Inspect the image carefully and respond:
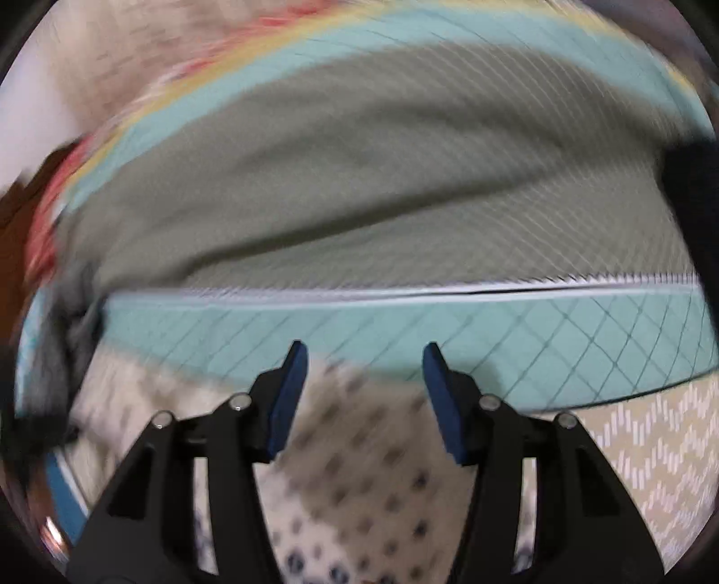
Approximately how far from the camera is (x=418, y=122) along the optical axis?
21.6 centimetres

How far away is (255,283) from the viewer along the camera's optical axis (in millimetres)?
239

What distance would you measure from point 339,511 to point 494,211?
244mm

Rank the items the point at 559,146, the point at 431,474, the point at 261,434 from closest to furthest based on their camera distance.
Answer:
the point at 261,434
the point at 431,474
the point at 559,146

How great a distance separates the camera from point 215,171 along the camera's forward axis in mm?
257

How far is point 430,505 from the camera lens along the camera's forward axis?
9.7cm

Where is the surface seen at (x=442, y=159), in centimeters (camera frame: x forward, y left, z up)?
(22.7, -7.1, 11.9)

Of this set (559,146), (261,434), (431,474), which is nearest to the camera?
(261,434)

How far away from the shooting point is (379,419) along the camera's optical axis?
13.0 cm

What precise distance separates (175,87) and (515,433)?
0.56 meters

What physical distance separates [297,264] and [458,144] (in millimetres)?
185

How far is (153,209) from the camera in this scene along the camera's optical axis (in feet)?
0.93

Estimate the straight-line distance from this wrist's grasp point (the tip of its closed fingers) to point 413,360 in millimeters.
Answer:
29

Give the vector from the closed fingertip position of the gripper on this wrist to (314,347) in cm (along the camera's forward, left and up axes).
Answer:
(3.7, 3.2, 0.0)

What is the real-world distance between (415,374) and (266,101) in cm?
28.6

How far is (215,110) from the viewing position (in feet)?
0.81

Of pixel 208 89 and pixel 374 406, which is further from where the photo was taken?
pixel 208 89

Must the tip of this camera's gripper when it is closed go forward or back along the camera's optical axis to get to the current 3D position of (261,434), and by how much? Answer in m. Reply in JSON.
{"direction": "back", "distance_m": 0.061}

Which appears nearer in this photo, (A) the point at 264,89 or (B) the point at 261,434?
(B) the point at 261,434

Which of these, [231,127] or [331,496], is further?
[231,127]

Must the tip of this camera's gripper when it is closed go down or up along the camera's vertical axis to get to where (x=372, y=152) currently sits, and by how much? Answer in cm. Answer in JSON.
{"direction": "up", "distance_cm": 16.1}

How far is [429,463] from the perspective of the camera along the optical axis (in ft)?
0.36

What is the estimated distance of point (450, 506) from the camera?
0.305ft

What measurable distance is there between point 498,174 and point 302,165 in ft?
0.61

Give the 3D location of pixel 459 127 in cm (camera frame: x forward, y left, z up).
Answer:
(21.3, -8.6, 14.9)

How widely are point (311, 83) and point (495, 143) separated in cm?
18.9

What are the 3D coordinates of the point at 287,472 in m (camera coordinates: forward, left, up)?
(0.124, 0.043, -0.101)
